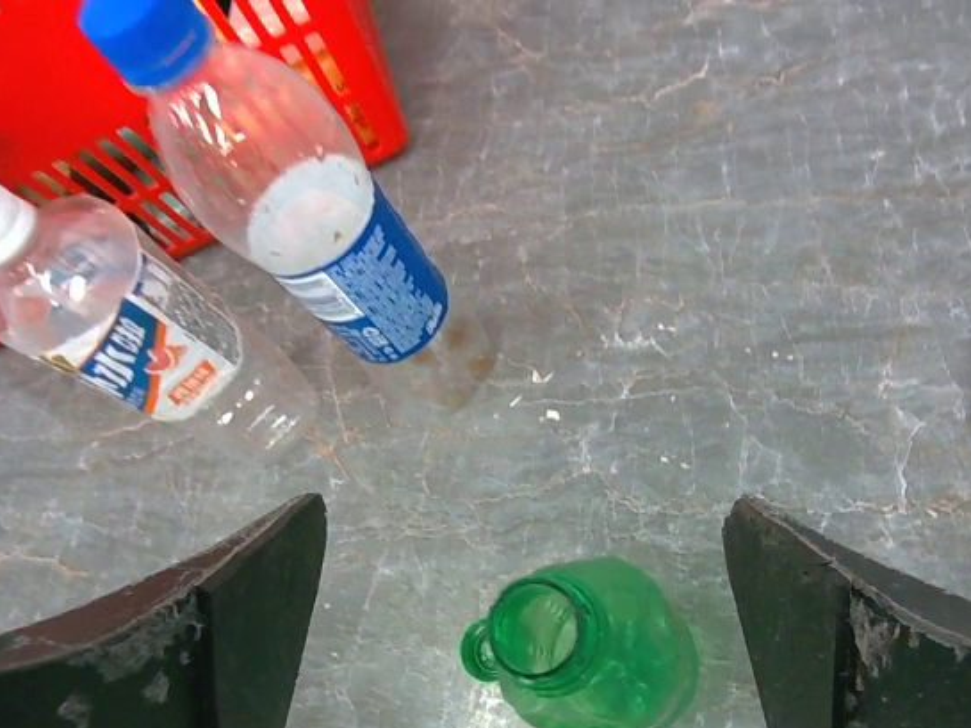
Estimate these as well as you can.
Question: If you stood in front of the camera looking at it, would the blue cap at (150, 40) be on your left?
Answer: no

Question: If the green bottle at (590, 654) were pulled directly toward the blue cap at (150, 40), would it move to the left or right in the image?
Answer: left

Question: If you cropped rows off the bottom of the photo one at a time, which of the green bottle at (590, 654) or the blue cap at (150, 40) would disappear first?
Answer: the green bottle

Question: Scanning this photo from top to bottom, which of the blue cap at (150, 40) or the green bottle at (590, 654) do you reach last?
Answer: the green bottle

